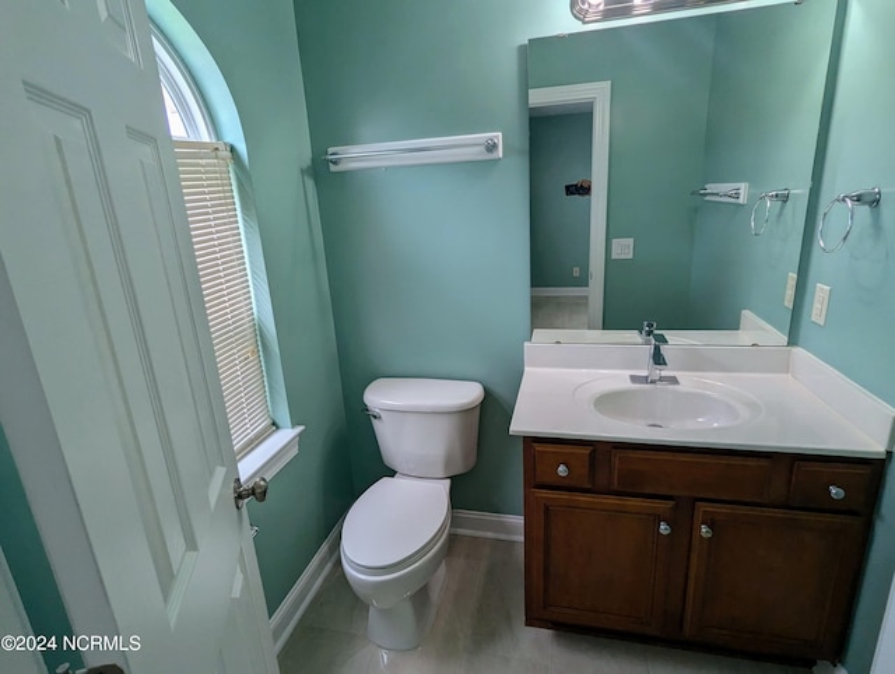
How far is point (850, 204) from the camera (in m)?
1.224
